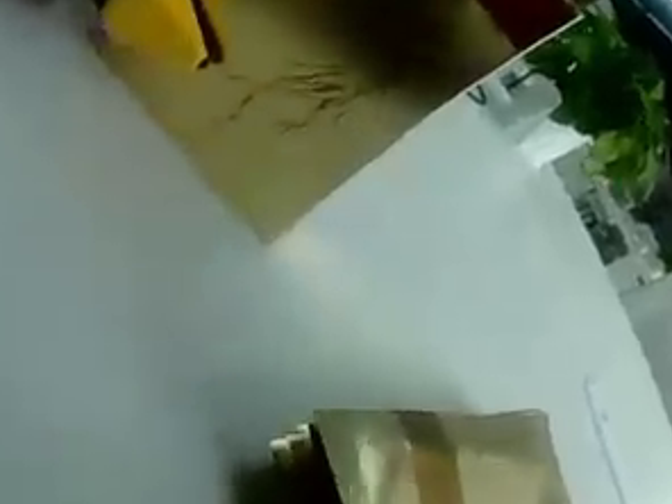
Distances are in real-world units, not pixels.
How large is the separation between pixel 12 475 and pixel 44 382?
0.027 meters

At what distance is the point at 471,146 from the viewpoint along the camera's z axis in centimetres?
57.8

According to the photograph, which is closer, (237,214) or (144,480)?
(144,480)

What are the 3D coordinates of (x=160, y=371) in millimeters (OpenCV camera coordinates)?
(-55, 34, 138)

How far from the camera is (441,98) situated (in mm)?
155

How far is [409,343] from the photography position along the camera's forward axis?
243 millimetres

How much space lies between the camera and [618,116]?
683 millimetres

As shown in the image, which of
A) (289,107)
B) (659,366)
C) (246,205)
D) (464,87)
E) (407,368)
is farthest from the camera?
(659,366)

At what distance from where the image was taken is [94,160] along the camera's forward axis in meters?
0.164

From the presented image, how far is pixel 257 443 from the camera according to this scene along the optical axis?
0.147m

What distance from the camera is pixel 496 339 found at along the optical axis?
0.327 metres

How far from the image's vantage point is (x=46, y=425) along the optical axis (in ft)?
0.340

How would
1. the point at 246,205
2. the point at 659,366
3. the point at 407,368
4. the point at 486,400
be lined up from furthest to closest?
the point at 659,366
the point at 486,400
the point at 407,368
the point at 246,205

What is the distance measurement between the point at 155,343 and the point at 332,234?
124mm

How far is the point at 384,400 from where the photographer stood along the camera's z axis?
0.204 meters

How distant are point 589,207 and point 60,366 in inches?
162.22

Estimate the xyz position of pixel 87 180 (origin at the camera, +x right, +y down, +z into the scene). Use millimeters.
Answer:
(-89, -29, 157)

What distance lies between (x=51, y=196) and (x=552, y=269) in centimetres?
56.8

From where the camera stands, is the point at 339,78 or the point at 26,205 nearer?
the point at 26,205

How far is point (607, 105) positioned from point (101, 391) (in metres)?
0.809

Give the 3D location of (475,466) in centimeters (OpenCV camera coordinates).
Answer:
(5.1, 7.9, 16.2)

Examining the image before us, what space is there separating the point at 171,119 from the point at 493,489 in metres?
0.201

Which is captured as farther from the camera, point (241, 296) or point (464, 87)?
point (241, 296)
